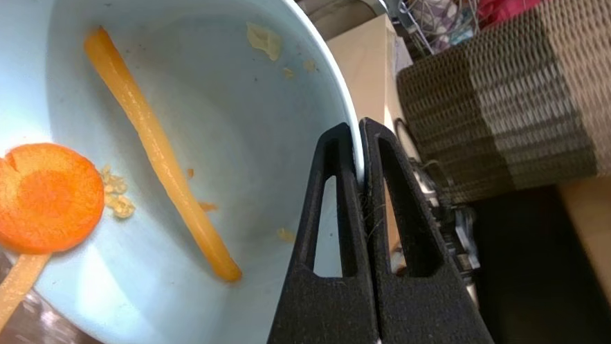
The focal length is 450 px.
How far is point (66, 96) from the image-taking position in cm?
15.8

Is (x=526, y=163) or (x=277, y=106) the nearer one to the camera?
(x=277, y=106)

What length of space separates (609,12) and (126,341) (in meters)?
0.67

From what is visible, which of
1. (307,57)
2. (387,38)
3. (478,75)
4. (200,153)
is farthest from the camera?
(387,38)

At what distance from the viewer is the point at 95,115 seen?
6.58 inches

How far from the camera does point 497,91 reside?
66.4 centimetres

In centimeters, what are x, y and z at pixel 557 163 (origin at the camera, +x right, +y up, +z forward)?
(39.3, 1.4, 67.8)

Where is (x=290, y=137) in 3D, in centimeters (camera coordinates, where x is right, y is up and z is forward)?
(-0.5, 1.3, 16.3)

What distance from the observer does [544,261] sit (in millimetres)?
819

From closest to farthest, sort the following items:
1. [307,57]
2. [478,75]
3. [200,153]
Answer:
[307,57] < [200,153] < [478,75]

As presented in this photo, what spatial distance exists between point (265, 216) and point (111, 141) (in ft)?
0.21

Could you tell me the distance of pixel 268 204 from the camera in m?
0.18

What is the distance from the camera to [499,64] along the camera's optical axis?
662 millimetres

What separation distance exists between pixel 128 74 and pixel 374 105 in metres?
0.61

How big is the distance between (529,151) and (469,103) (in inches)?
4.64

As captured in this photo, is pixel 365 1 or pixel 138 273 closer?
pixel 138 273

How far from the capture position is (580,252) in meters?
0.79

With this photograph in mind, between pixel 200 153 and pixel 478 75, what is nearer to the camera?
pixel 200 153

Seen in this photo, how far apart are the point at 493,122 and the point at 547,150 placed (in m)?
0.09

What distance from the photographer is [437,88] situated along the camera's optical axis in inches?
28.73

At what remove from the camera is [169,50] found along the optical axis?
0.16 metres

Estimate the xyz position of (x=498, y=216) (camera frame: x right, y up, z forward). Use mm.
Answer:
(413, -96, 940)
